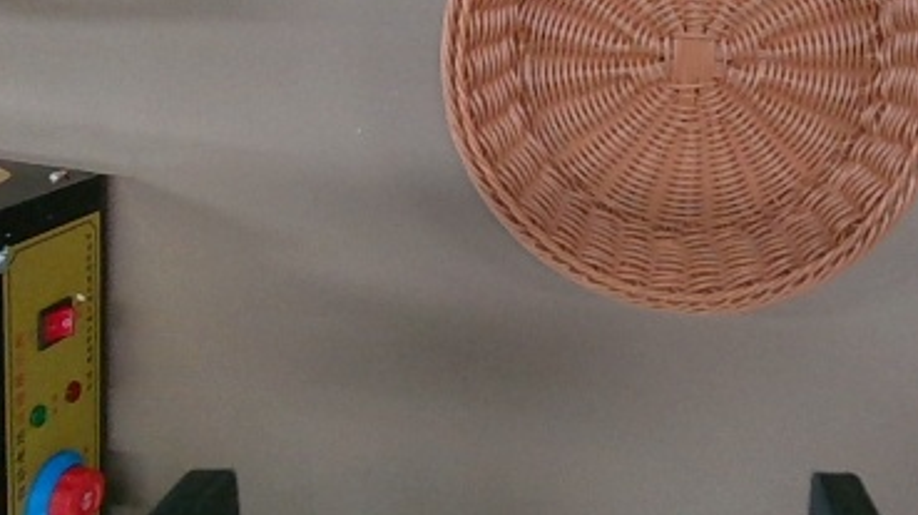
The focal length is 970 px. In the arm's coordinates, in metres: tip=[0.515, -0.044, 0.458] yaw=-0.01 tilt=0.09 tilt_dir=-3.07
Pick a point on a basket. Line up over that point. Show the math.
Basket: at (702, 53)
Going straight down, the gripper lands at: (646, 137)
Gap right in the picture ≈ 0.034 m
Gap up in the picture ≈ 0.051 m
Picture right, in the arm's axes = (cos(yaw), sin(yaw)) = (cos(-0.01), sin(-0.01)) = (1.000, -0.010)
Picture up, in the arm's axes = (-sin(yaw), cos(yaw)) = (0.010, 1.000)
Move = gap right × picture right + gap up × picture up = 0.034 × (1.000, -0.010) + 0.051 × (0.010, 1.000) = (0.035, 0.051) m
Target = tip + move = (0.515, -0.044) + (0.035, 0.051) = (0.550, 0.007) m
Length of the move = √(0.035² + 0.051²) = 0.062 m
Lined up to begin with (within 0.02 m)? 0.062 ≥ 0.02, so no
